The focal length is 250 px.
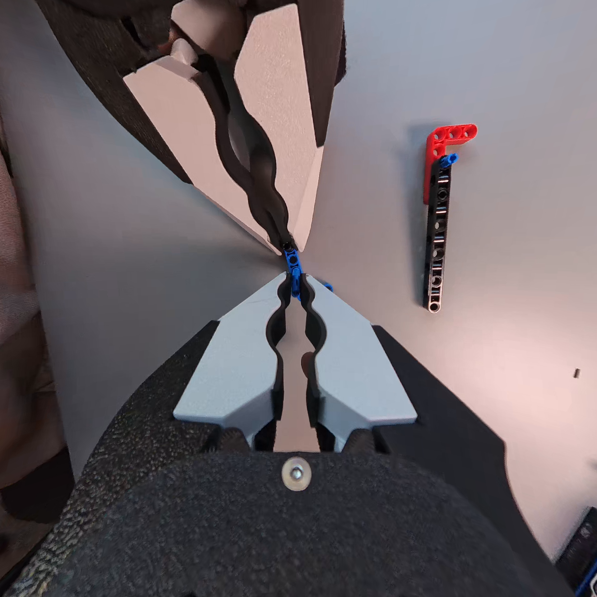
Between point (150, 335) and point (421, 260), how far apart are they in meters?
0.195

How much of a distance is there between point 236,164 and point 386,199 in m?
0.091

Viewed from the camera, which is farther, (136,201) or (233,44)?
(136,201)

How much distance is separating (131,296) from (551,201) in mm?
275

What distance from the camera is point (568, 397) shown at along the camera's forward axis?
0.160m

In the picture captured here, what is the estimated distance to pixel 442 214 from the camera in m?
0.142

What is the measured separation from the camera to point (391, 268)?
0.527 ft

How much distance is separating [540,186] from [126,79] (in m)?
0.210

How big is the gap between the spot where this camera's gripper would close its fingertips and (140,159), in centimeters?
13.2

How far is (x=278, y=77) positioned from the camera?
87mm

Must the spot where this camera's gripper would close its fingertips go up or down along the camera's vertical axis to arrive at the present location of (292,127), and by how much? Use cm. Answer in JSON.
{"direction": "up", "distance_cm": 5.3}

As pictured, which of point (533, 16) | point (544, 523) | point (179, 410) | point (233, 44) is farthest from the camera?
point (544, 523)

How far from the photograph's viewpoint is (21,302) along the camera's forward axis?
0.576 feet

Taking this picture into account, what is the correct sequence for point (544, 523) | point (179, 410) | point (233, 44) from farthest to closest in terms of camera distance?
point (544, 523) > point (233, 44) > point (179, 410)

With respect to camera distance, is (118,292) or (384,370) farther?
(118,292)

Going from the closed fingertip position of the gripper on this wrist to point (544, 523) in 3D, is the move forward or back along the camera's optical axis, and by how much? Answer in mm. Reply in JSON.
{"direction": "forward", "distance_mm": 20}

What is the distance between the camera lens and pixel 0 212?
15.7 centimetres

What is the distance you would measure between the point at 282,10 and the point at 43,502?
0.481m

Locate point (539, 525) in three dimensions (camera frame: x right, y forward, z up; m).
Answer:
(0.166, 0.173, -0.157)

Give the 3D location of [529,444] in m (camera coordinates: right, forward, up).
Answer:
(0.153, 0.166, -0.097)

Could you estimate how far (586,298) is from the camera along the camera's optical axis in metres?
0.151

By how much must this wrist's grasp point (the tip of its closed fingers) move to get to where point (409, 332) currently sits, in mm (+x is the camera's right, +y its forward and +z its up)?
(73, 12, -37)

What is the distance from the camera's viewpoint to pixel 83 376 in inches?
7.63

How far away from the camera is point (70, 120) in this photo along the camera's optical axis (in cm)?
16.8

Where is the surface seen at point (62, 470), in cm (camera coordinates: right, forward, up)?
(-25.8, 27.4, -18.8)
